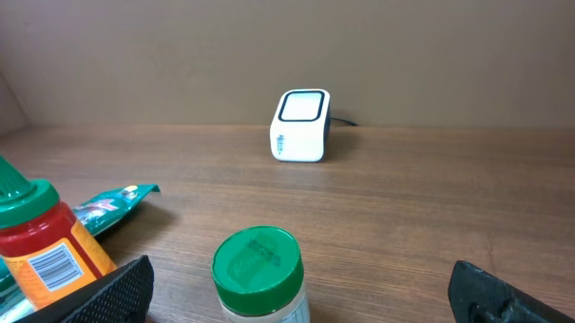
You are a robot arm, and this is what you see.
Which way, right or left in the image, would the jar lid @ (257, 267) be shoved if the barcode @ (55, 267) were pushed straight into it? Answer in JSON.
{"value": "right"}
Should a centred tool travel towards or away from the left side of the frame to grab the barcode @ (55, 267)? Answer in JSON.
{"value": "towards"}
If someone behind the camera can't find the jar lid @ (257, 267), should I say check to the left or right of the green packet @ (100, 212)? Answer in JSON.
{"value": "right"}
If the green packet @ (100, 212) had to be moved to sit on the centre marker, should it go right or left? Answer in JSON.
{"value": "right"}
